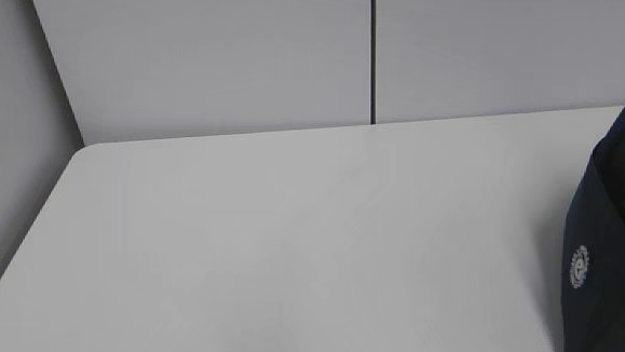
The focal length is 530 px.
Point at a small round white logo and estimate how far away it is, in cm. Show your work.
Location: (580, 259)
Edges: (575, 288), (583, 245)
Apparent size = sqrt((583 - 575)^2 + (288 - 245)^2) = 44 px
True size: about 3.4 cm
Distance = focal length * true size / apparent size = 530 * 3.4 / 44 = 41.0 cm
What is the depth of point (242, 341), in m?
0.435
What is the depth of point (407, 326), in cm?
44.2
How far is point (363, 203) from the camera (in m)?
0.559
